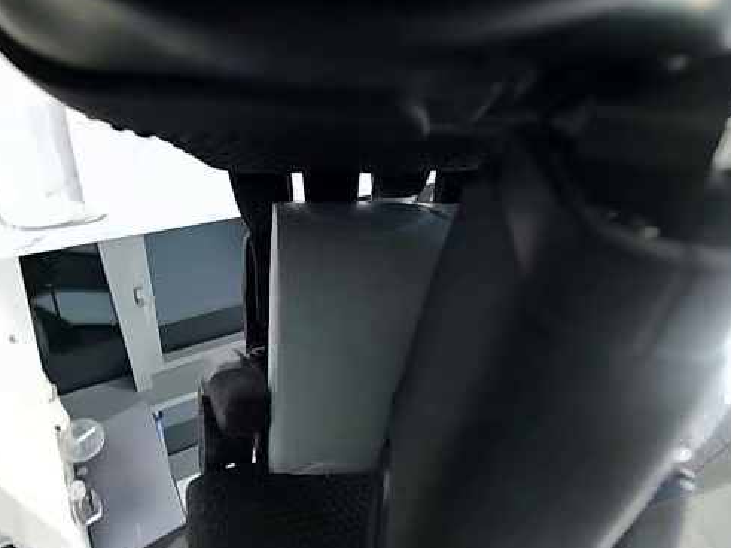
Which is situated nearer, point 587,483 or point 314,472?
point 587,483

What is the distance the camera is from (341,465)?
8.9cm

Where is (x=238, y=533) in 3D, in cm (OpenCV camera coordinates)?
(-2.7, 5.4, 9.0)

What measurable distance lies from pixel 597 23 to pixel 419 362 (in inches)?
1.84

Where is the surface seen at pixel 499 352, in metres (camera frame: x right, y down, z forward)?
(0.015, 0.009, 0.052)

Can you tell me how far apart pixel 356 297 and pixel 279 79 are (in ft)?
0.146

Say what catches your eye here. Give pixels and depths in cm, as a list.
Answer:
- cup [338, 332]: 8.5 cm

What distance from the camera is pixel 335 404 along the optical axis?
0.087m

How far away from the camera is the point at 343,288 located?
0.279ft

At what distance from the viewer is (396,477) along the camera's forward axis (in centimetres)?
6.8

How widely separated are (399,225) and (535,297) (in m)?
0.043

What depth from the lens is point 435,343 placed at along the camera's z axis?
63 millimetres

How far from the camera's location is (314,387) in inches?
3.39

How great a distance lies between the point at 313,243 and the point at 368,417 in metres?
0.036

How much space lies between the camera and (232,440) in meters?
0.098

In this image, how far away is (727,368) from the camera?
0.049 metres

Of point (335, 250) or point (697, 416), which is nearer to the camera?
point (697, 416)

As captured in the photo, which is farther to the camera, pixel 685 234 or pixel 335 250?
pixel 335 250
